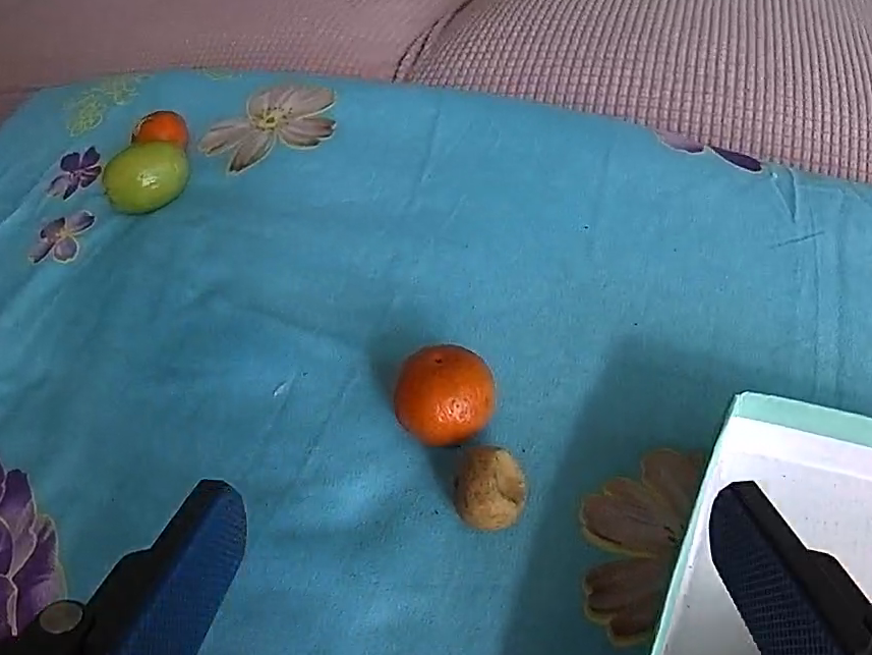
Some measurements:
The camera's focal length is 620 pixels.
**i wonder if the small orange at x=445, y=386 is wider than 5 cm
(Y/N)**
N

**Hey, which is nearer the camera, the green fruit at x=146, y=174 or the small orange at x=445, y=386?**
The small orange is closer.

